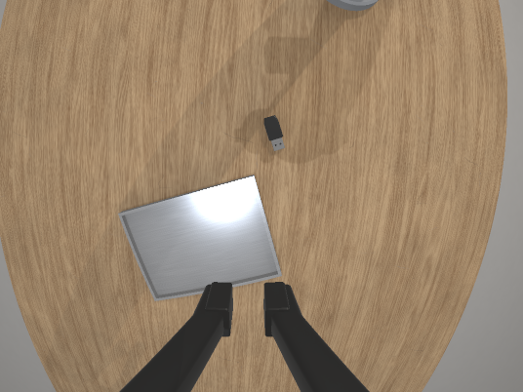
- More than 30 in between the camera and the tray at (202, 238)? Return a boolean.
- False
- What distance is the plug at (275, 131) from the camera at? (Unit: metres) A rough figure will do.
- ~0.29 m
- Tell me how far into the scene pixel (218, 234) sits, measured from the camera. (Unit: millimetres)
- ~321 mm
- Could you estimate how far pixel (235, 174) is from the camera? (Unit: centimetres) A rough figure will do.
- ~31 cm
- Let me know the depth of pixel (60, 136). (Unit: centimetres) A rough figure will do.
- ~29 cm
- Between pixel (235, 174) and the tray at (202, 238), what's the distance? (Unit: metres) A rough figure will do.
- ~0.09 m
